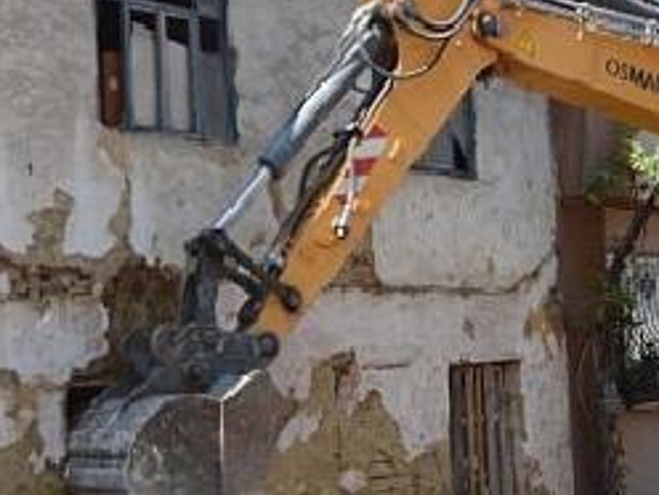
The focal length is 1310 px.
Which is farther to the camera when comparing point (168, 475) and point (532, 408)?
point (532, 408)

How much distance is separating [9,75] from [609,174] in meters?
6.32

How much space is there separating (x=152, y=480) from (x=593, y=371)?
6819 millimetres

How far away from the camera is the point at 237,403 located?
6.61 metres

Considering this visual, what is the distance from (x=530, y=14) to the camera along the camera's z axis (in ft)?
28.1

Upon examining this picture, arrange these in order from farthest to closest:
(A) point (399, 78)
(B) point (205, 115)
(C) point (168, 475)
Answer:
(B) point (205, 115) → (A) point (399, 78) → (C) point (168, 475)

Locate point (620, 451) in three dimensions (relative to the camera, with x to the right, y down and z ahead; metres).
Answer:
(2.81, 1.96, 12.63)

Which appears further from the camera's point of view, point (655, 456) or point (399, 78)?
point (655, 456)

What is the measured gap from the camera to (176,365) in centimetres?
688

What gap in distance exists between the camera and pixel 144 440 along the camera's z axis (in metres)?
6.52

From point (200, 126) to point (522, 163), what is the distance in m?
3.79

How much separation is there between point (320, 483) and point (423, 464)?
48.9 inches

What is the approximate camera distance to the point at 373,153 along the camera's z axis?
7.66 metres

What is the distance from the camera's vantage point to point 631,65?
9.07 meters

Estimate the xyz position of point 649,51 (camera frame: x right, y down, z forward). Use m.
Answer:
(2.20, -1.33, 9.19)

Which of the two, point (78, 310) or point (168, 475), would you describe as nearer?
point (168, 475)

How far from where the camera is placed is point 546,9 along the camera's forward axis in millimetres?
8648

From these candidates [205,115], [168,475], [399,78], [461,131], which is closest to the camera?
[168,475]

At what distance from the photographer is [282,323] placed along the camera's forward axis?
717 centimetres

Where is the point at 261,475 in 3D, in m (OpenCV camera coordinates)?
(-0.35, 1.17, 6.65)

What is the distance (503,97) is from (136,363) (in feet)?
19.3

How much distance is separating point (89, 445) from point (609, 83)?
422 centimetres

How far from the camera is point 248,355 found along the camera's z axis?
22.7 feet
